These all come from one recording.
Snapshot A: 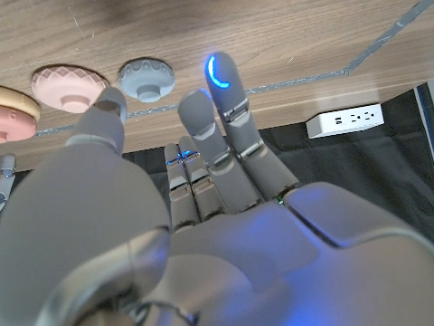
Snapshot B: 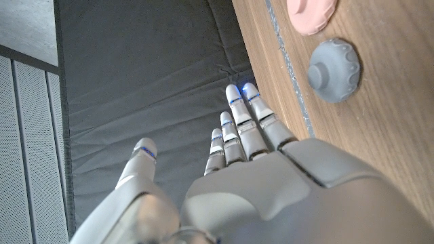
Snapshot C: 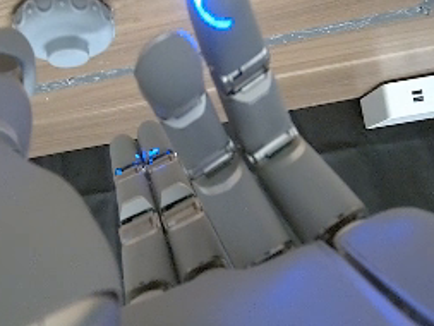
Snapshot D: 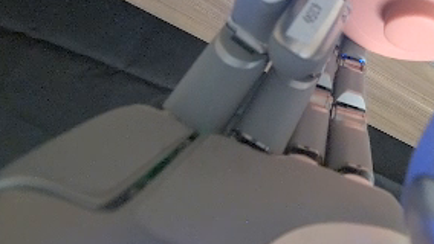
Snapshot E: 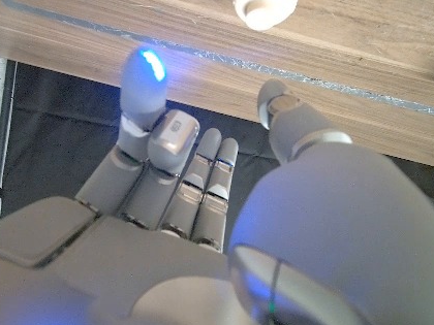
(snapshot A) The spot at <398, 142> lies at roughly 57.4 cm from the camera.
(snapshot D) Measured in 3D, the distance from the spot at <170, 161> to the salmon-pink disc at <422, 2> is 10.0 cm.
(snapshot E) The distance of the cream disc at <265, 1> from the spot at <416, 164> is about 68.8 cm.
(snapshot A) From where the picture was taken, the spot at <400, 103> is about 57.7 cm away.
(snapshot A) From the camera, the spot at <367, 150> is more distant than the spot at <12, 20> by 45.5 cm.
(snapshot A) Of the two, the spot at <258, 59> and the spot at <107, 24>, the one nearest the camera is the spot at <107, 24>.
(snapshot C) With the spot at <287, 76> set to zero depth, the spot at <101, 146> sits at 14.8 cm.
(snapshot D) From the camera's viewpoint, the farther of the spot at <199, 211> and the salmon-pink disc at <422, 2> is the salmon-pink disc at <422, 2>.
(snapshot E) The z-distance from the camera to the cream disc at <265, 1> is 19.1 cm.
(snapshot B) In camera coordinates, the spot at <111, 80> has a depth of 66.4 cm.
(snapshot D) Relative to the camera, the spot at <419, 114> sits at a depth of 40.9 cm.
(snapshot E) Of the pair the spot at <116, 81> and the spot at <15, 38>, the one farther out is the spot at <116, 81>.
